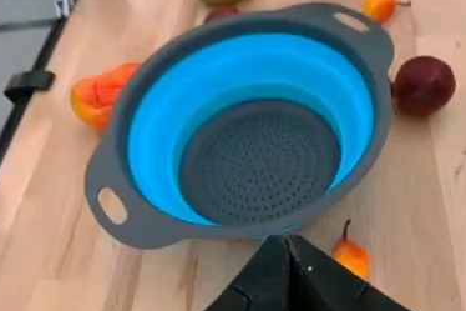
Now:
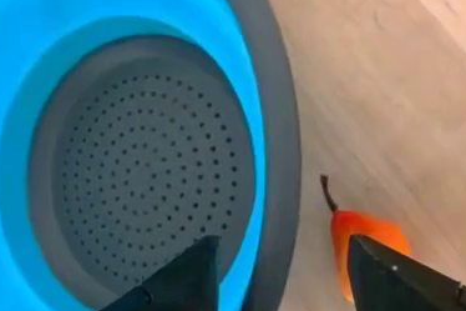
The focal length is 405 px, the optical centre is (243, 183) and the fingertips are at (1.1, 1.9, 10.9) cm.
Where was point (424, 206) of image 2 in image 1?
[384, 261]
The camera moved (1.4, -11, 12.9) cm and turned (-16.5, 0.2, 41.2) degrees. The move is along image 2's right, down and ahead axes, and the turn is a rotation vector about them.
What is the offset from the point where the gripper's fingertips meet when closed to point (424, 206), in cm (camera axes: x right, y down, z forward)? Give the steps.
Same point in image 1: (384, 261)
Lens distortion: small
With the camera's turn undone = (384, 261) rotated by (16.5, -0.2, -41.2) degrees = (361, 39)
Disparity in y = 39 - 206 = -167 px
Pixels from centre = 39 - 183 = -144 px
Depth = (focal length * move down - pixels from centre * move ahead) / disparity = (405 * (-11) - (-144) * 12.9) / (-167) = (-4455 - (-1857.6)) / (-167) = -2597.4 / (-167) = 15.6 cm
Right of the camera = (x - centre x) * depth / focal length = (424 - 243) * 15.6 / 405 = 7.0 cm
Down from the camera = (y - centre y) * depth / focal length = (206 - 183) * 15.6 / 405 = 0.9 cm
From the fingertips = (right, down, depth) - fingertips = (7.0, 0.9, 15.6) - (1.1, 1.9, 10.9) = (5.9, -1.0, 4.7) cm
Between the fingers? no
